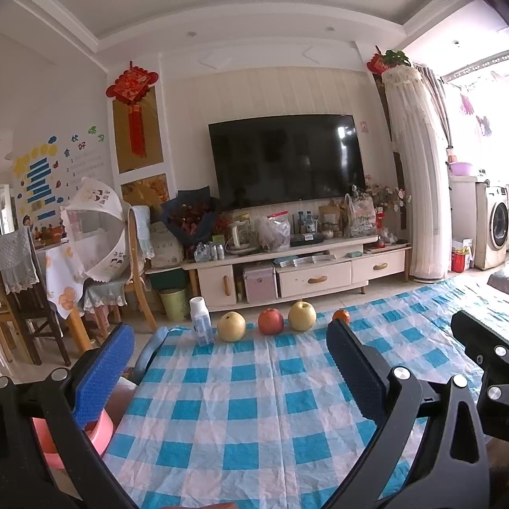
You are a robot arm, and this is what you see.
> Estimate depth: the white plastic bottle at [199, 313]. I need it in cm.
Roughly 61.5 centimeters from the viewpoint.
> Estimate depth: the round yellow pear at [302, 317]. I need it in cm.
Roughly 60.9 centimeters from the viewpoint.
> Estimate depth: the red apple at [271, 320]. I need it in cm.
Roughly 62.3 centimeters from the viewpoint.
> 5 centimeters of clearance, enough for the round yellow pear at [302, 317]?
No.
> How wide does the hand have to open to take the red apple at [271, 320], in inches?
About 2.8 inches across.
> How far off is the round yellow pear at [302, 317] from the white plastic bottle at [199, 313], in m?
0.273 meters or so.
